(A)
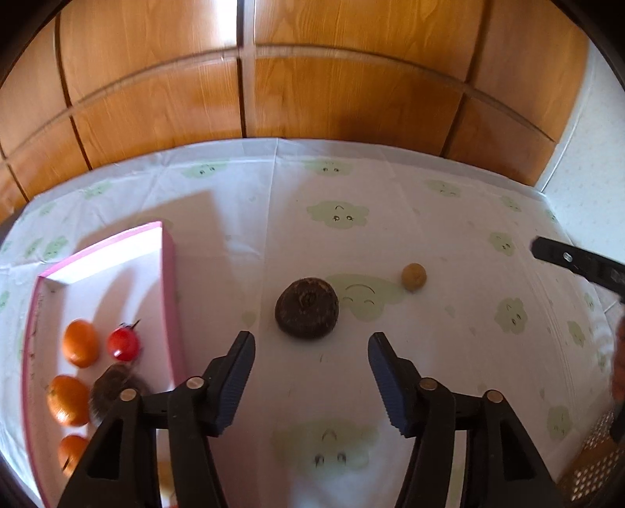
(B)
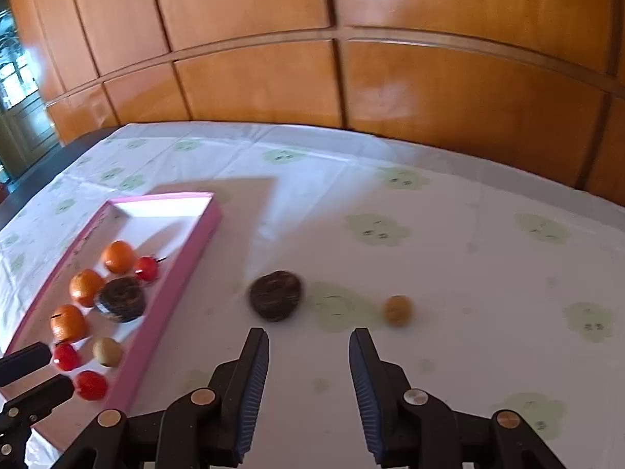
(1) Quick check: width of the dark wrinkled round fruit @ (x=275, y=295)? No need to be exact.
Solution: 2 inches
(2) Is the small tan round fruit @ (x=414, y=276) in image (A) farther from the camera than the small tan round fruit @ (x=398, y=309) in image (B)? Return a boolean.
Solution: false
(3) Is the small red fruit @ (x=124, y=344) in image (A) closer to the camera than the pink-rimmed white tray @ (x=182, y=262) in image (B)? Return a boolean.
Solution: true
